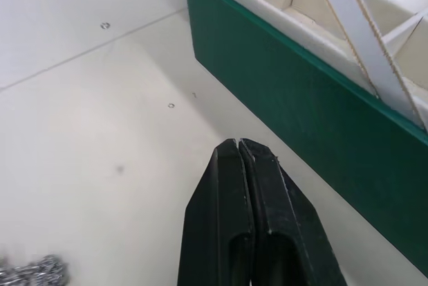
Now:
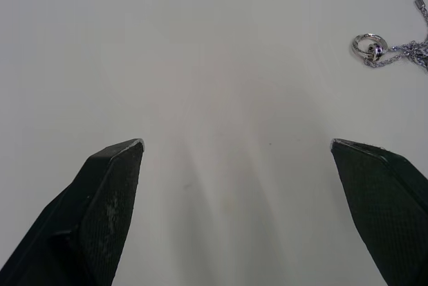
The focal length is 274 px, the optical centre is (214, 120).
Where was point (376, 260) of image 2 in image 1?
on the gripper
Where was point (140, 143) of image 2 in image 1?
on the gripper
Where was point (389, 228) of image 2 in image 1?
on the gripper
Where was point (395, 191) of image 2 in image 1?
on the gripper
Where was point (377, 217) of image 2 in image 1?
on the gripper
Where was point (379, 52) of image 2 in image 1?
out of view
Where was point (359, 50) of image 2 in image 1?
out of view
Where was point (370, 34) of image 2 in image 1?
out of view
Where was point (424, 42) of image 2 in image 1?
out of view
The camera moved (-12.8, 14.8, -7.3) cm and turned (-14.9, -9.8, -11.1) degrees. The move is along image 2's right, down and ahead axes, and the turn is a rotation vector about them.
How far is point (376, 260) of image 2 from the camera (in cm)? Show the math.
Same point in image 1: it moves with the camera, so can't triangulate
Estimated depth ≈ 7.4 cm
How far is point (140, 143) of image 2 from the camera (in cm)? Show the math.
Same point in image 1: it moves with the camera, so can't triangulate
Estimated depth ≈ 9.8 cm
